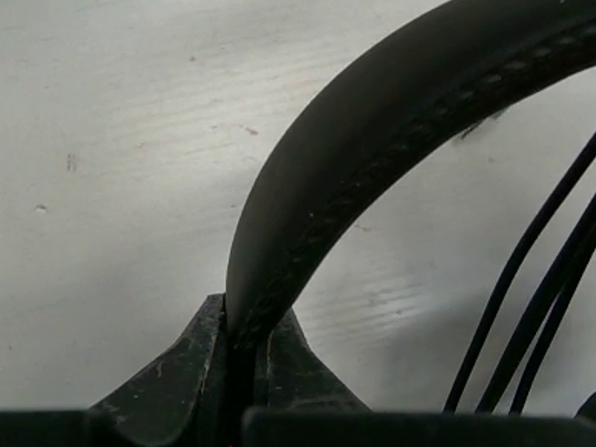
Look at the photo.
**Roughly how far is point (426, 92) from point (238, 140) in the actual scene?
A: 23.4cm
B: 14.9cm
C: 9.4cm
D: 36.7cm**
B

**Work out how far the arched headband at (438, 88) is from the camera's viewpoint.
A: 2.4cm
B: 8.6cm
C: 4.5cm**
B

**Which is the closer of the two, point (506, 318) or point (19, 327)?
A: point (506, 318)
B: point (19, 327)**
B

**Which is the more distant of point (426, 92) and point (174, 281)?
A: point (174, 281)
B: point (426, 92)**
A

**Distance between point (506, 318) and the arched headband at (438, 88) please
A: 64.3cm
B: 35.1cm
C: 19.2cm**
C

